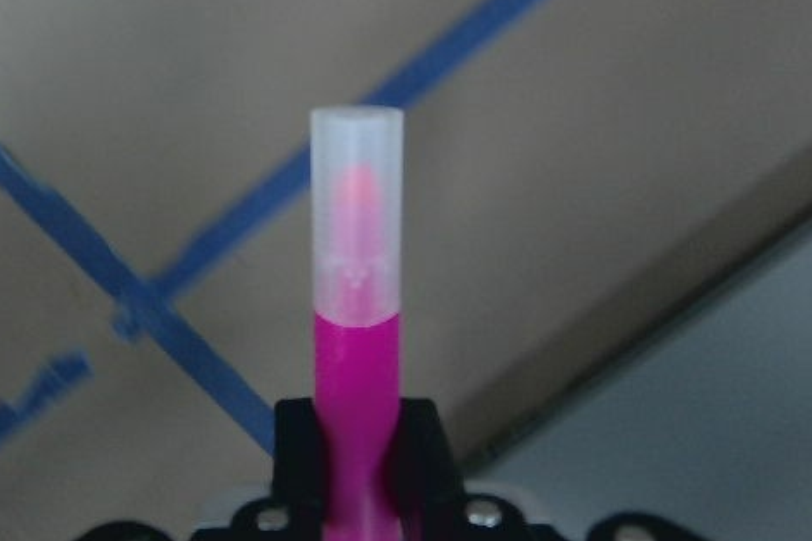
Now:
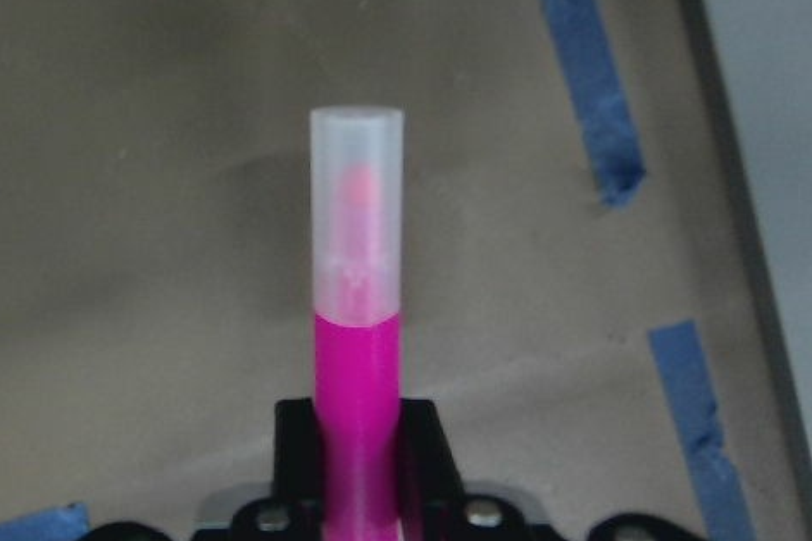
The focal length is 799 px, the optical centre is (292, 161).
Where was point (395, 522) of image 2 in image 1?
moved
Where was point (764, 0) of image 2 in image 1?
out of view
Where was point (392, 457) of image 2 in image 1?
moved
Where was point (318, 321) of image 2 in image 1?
moved
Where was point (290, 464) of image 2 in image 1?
on the gripper
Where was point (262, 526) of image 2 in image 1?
on the gripper
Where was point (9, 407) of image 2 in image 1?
out of view
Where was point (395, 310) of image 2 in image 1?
moved
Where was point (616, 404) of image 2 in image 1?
out of view
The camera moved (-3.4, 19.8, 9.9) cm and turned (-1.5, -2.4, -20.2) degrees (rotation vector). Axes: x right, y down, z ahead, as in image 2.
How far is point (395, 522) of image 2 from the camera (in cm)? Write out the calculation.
Match in image 1: it moved, so can't triangulate
Depth ≈ 15.1 cm
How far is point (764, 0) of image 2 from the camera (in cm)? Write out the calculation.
Match in image 1: out of view, so can't triangulate
Depth ≈ 14.7 cm
